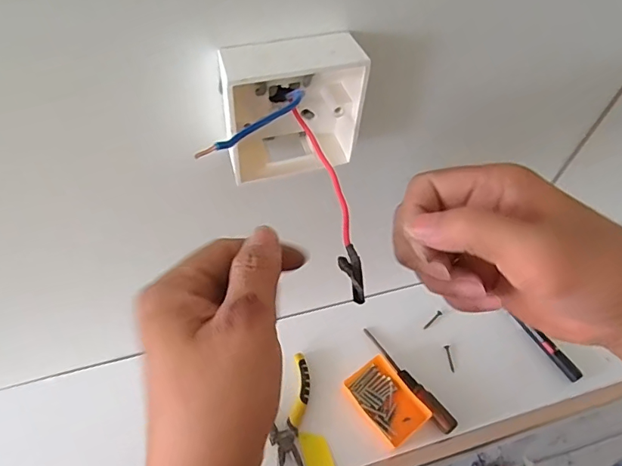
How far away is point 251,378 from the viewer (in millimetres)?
202

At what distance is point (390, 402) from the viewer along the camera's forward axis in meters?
0.559

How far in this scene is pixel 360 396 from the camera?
56.3 centimetres

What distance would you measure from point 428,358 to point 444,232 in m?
0.434

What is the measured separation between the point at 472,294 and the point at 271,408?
0.398 feet

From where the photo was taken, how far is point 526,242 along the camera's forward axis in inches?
7.89

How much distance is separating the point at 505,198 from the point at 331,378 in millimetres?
424

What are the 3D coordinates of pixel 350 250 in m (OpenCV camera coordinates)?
(0.021, 0.009, 0.250)

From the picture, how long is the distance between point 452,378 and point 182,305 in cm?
47.4

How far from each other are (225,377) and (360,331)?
0.440 m

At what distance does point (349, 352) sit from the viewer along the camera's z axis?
611 mm

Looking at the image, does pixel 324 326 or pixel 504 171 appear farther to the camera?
pixel 324 326

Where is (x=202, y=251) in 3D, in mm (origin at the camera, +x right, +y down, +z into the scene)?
(-57, 10, 248)

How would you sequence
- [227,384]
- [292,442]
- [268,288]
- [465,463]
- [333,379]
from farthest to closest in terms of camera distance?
[465,463], [333,379], [292,442], [268,288], [227,384]

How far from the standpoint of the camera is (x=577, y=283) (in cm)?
20.5

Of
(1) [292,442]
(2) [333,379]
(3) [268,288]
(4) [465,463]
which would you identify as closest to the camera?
(3) [268,288]

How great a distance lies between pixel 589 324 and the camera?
0.756ft

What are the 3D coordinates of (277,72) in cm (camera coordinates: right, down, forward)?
(-1.9, -8.9, 26.7)

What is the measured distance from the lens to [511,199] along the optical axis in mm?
232

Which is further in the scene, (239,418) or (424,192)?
(424,192)

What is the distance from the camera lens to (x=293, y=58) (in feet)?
0.897

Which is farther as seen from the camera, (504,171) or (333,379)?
(333,379)

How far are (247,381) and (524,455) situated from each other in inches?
26.77
